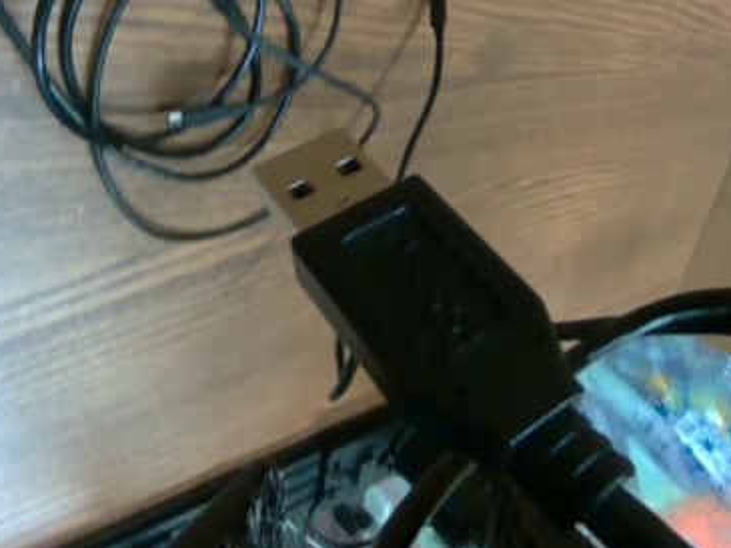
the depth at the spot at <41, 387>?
37.0 cm.
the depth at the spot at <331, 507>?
56.8 cm.
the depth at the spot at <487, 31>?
45.3 cm.
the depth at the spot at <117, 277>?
36.8 cm.
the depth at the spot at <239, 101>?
36.3 cm.
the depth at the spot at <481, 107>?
48.7 cm.
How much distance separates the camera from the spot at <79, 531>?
43.8 cm.
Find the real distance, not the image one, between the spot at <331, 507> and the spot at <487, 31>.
40.7 cm.
